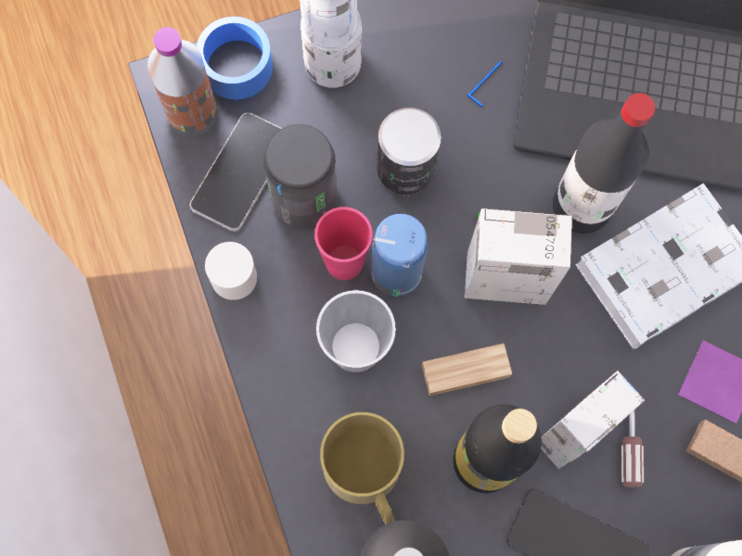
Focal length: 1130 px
the mug located at <363, 460>/the spot at pixel <47, 227> closer to camera: The mug located at <363, 460>.
point-to-point distance the spot at pixel <194, 89>–the mug located at <363, 460>: 0.5 meters.
the tile located at <715, 382> z-depth: 1.4 meters.
the phone located at <236, 174> to the tile located at <715, 382> dist: 0.6 meters.
the spot at pixel <583, 234> → the cup located at <343, 241> length: 0.3 meters.
viewer distance to the spot at pixel <608, 3>: 1.5 meters.
the spot at pixel <194, 89> vs the spot at pixel <55, 179> nearer: The spot at pixel <194, 89>.
